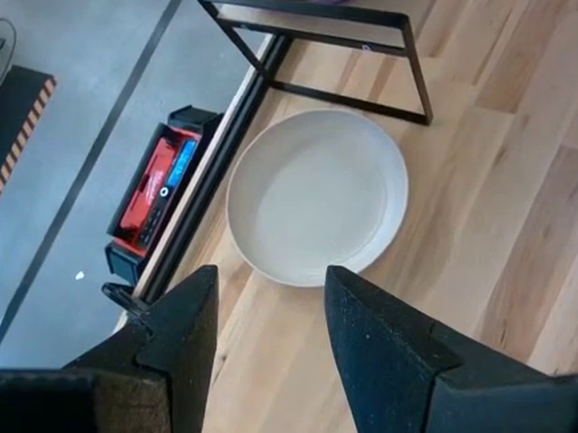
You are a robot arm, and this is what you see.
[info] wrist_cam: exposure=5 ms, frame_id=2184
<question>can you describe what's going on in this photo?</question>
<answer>a gripper with two dark fingers is pointed down at an empty white plate on a wooden tabletop. there's a black metal frame near the top of the table, and a red and black device with a blue display sits off to the left, beyond the table's edge. a grey floor is visible past that.</answer>
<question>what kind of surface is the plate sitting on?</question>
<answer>it's on a light wooden tabletop.</answer>
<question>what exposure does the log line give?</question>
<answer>the log line gives an exposure of 5 ms.</answer>
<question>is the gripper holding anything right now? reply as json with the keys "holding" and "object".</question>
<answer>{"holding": false, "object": null}</answer>
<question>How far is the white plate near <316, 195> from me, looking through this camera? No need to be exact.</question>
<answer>about 49 cm</answer>
